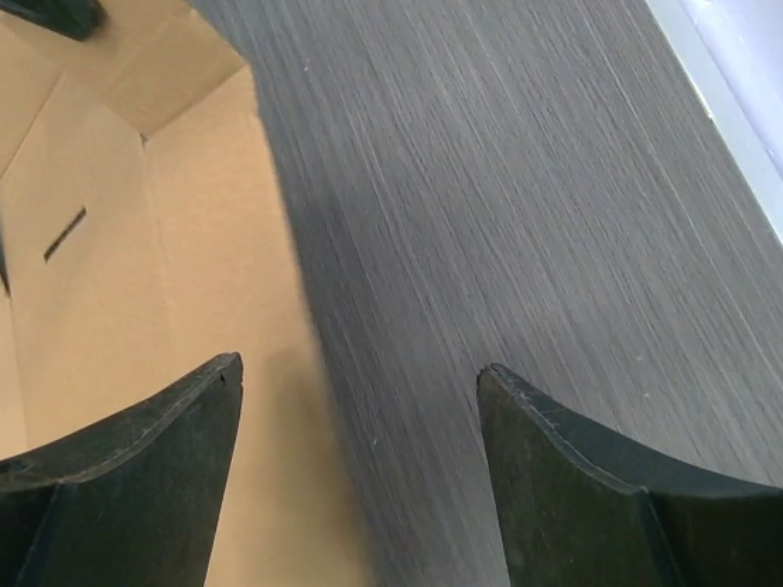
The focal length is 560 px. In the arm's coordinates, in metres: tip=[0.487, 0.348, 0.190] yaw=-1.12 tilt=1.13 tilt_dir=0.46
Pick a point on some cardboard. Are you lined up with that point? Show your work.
Cardboard: pixel (116, 147)
Where the gripper would land, going straight down: (363, 411)
Gap right in the image ≈ -0.101 m
Gap up in the image ≈ 0.097 m
Image right, in the arm's axes = (cos(yaw), sin(yaw)) = (cos(-1.12), sin(-1.12)) = (0.436, -0.900)
Image up, in the arm's axes = (-sin(yaw), cos(yaw)) = (0.900, 0.436)
Move = gap right × image right + gap up × image up = -0.101 × (0.436, -0.900) + 0.097 × (0.900, 0.436) = (0.043, 0.133) m
New position = tip + move = (0.487, 0.348) + (0.043, 0.133) = (0.530, 0.481) m
Length of the move = √(0.043² + 0.133²) = 0.140 m
Lined up (within 0.02 m)? 0.140 ≥ 0.02, so no
